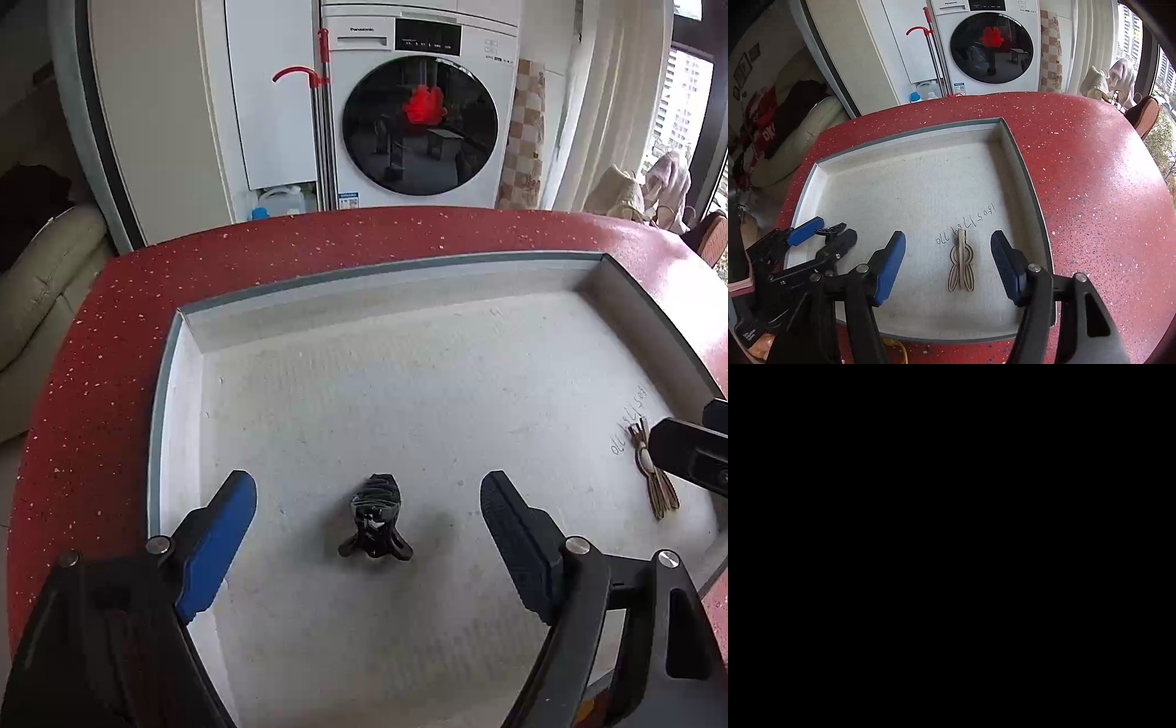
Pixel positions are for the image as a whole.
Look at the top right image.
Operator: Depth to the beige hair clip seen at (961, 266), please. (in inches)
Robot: 5.4
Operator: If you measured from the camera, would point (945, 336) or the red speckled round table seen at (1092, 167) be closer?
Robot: point (945, 336)
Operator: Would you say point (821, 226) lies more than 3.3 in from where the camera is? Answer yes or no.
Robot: Yes
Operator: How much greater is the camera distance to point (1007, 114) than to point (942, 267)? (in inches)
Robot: 3.8
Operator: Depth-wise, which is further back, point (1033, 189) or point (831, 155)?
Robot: point (831, 155)
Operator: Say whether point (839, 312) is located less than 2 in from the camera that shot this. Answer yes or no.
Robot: No
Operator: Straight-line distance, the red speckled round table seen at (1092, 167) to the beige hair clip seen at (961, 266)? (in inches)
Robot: 7.9
